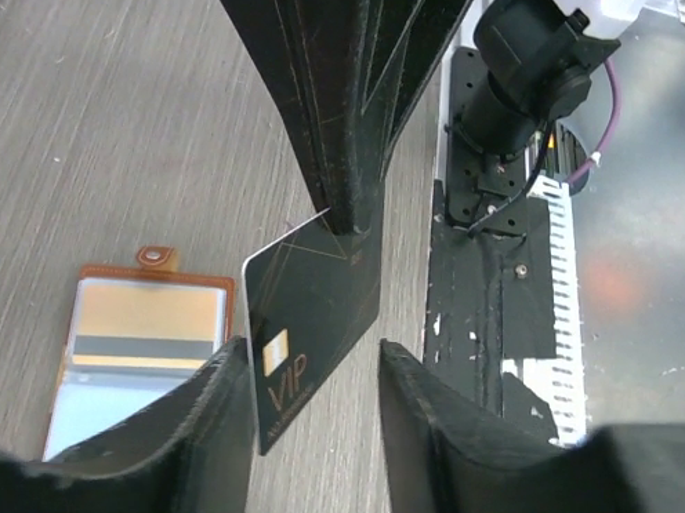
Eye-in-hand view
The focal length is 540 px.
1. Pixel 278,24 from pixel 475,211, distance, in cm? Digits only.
35.8
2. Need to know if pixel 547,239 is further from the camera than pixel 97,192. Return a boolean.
True
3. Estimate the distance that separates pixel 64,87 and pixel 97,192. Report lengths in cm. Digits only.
10.1
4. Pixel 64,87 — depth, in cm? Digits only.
42.3
